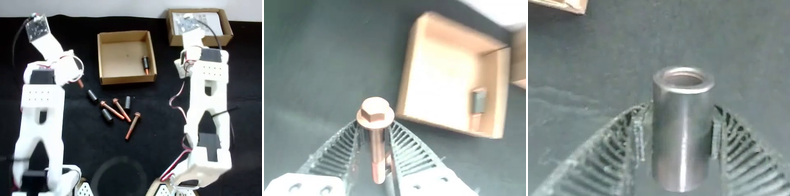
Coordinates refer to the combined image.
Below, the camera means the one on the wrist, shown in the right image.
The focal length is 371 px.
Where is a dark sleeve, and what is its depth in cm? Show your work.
Location: (683, 118)
Edges: (680, 192), (684, 67)
Size in pixels = √((684 − 680)² + (192 − 67)²) = 125 px
Real size ≈ 4.0 cm
Distance from the camera = focal length × real size / size in pixels = 371 × 4.0 / 125 = 11.9 cm
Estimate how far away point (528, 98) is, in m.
0.23
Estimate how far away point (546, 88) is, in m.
0.23
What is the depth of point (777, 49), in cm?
25.7
